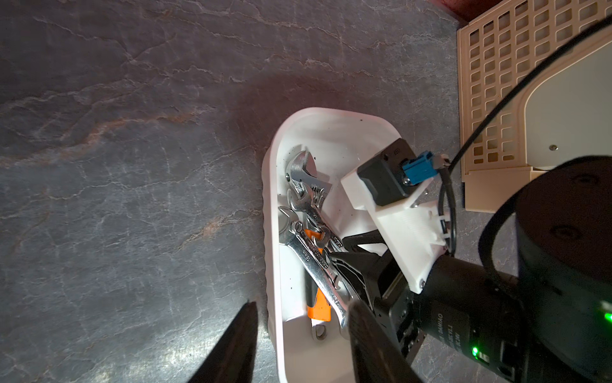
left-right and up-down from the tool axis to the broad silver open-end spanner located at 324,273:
right by 0.9 inches, down by 3.9 inches
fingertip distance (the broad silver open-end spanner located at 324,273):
6.0 inches
